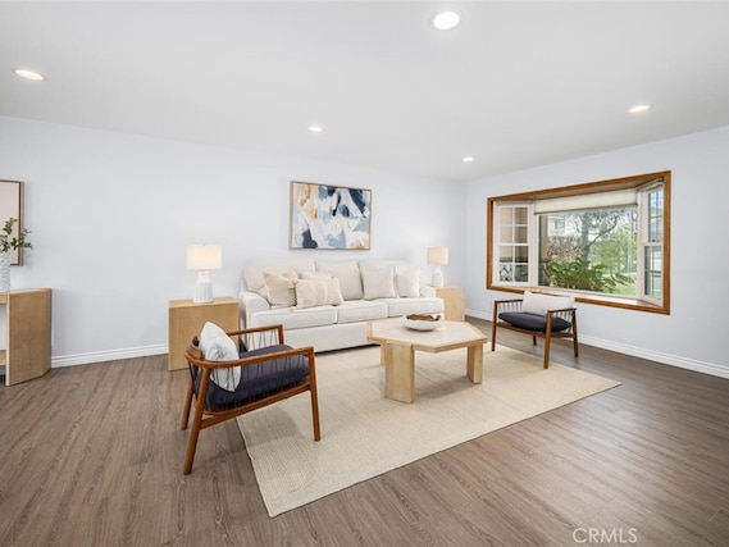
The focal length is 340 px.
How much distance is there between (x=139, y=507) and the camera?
164 centimetres

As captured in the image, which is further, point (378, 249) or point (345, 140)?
point (378, 249)

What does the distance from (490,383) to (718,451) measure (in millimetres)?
1468

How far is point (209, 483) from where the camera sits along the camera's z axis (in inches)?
70.9

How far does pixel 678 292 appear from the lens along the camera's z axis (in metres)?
3.51

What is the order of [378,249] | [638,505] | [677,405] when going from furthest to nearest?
[378,249]
[677,405]
[638,505]

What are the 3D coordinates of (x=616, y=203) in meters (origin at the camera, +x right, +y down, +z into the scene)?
(3.51, -0.98, 4.59)

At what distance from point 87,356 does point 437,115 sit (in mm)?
4287

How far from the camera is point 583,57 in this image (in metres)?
2.11

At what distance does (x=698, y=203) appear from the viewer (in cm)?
335

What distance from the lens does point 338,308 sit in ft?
13.2

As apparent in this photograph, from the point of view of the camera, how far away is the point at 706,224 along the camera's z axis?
3303mm

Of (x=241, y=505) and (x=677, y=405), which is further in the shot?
(x=677, y=405)

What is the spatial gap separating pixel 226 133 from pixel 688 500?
179 inches

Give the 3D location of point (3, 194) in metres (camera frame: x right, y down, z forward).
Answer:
(-3.37, -0.74, 3.37)

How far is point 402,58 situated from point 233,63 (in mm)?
1125

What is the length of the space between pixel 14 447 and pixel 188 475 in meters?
1.19

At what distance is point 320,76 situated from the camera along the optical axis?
96.9 inches

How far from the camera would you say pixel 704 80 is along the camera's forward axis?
2338 millimetres

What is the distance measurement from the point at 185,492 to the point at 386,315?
2.88 meters

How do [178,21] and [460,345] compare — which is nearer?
[178,21]

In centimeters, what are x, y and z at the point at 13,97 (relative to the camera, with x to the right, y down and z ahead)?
(-290, -145, 298)

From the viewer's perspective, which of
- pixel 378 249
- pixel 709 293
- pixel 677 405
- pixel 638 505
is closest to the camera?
pixel 638 505
